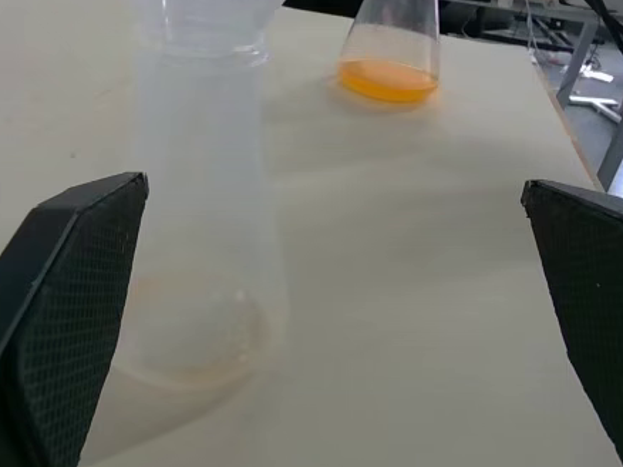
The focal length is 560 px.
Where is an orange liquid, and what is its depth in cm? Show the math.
Pixel: (387, 80)
Edges: (339, 71), (433, 90)
Apparent size = √((433 - 339)² + (90 - 71)²) = 96 px
Real size ≈ 8.2 cm
Depth = focal length × real size / apparent size = 560 × 8.2 / 96 = 47.8 cm
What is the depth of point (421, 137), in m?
0.436
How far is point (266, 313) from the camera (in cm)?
24.2
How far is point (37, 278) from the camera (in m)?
0.063
